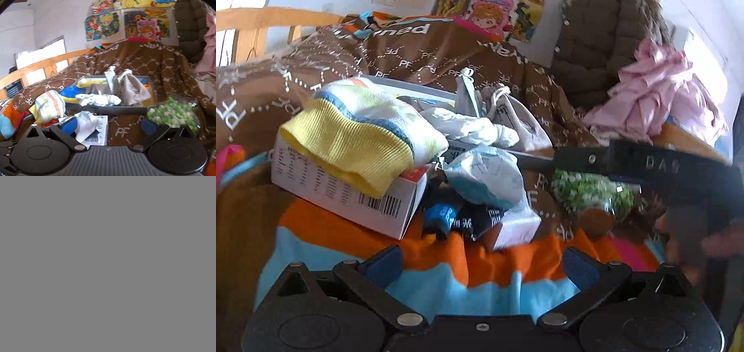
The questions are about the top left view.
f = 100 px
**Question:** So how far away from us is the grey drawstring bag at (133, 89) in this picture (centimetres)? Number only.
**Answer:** 28.9

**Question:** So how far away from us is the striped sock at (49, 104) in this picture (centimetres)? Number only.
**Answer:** 21.2

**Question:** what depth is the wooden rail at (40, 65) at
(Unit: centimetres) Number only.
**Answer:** 55.3

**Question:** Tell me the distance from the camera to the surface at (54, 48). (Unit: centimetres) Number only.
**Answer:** 163.3

